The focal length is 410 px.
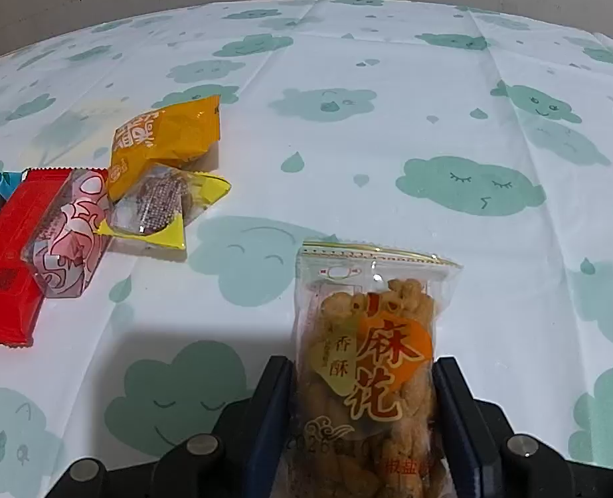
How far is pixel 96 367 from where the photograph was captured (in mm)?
137

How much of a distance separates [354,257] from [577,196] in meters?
0.132

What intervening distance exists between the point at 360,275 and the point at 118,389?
95 mm

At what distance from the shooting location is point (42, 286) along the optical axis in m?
0.152

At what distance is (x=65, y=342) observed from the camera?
0.476 feet

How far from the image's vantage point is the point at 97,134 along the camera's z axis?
254mm

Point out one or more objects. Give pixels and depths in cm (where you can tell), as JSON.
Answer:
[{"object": "orange bag", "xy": [169, 142], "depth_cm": 19.0}, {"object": "like packet", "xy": [371, 392], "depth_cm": 9.8}, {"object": "red bar", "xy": [5, 266]}, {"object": "bench", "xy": [435, 120], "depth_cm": 22.4}]

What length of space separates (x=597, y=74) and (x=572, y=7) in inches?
33.88

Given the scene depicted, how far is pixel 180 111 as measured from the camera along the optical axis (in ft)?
0.684

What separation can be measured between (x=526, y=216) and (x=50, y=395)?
218 mm

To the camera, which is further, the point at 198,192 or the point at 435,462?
the point at 198,192

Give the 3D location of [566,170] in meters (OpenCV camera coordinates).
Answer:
(0.141, -0.044, 0.187)

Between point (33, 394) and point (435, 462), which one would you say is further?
point (33, 394)

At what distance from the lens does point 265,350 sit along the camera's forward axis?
0.450ft

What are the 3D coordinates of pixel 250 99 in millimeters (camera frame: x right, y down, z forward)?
(-39, -98, 257)

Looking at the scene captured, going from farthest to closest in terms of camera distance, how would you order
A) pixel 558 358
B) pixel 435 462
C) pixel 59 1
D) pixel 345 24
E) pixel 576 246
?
pixel 59 1, pixel 345 24, pixel 576 246, pixel 558 358, pixel 435 462

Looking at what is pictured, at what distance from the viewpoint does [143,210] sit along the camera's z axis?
162 millimetres

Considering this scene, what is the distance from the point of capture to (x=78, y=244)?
149 millimetres
